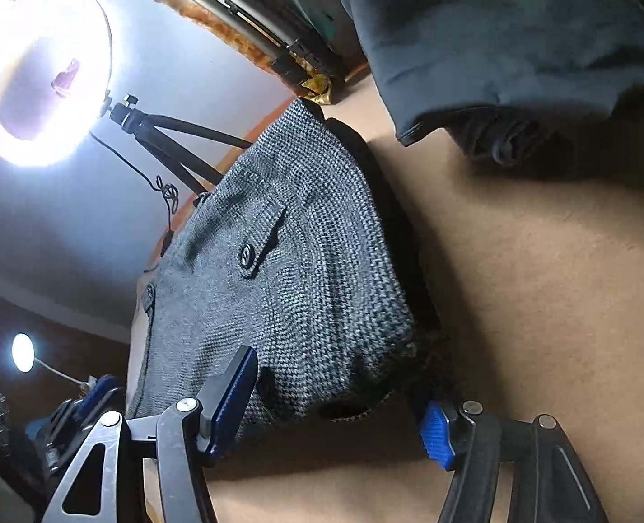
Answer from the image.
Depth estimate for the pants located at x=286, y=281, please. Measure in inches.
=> Around 5.6 in.
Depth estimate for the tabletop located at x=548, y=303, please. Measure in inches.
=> Around 3.1 in.
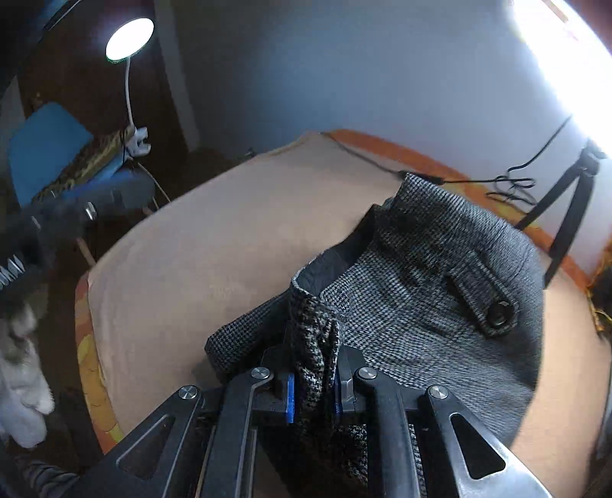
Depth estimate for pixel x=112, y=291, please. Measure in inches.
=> Around 8.8 in.
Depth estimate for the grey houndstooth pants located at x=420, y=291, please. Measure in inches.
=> Around 5.9 in.
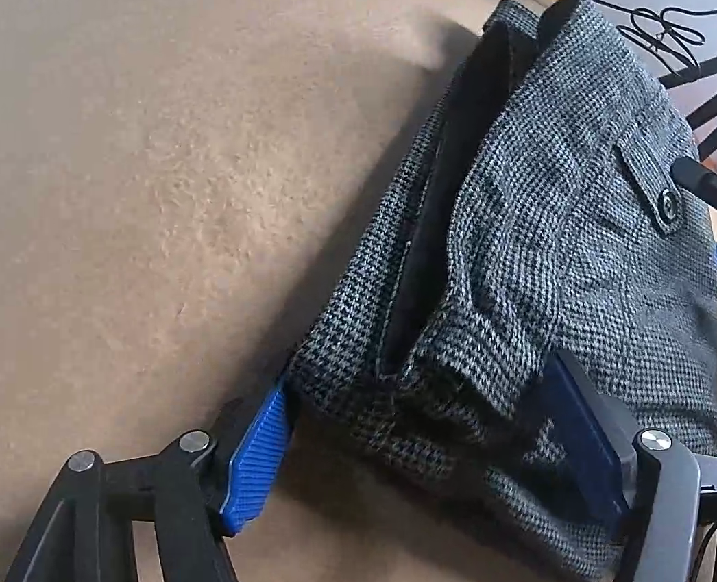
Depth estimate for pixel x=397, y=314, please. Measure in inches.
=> Around 4.4 in.
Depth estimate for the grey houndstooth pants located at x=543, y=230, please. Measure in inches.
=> Around 4.8 in.
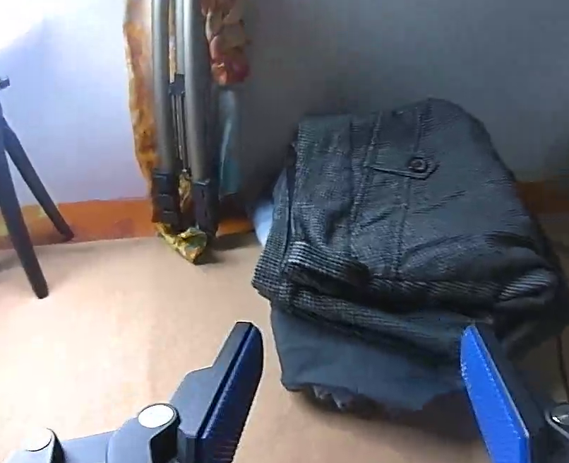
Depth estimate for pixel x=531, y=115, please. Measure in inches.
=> Around 18.1 in.
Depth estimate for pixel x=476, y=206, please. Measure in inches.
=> Around 12.3 in.
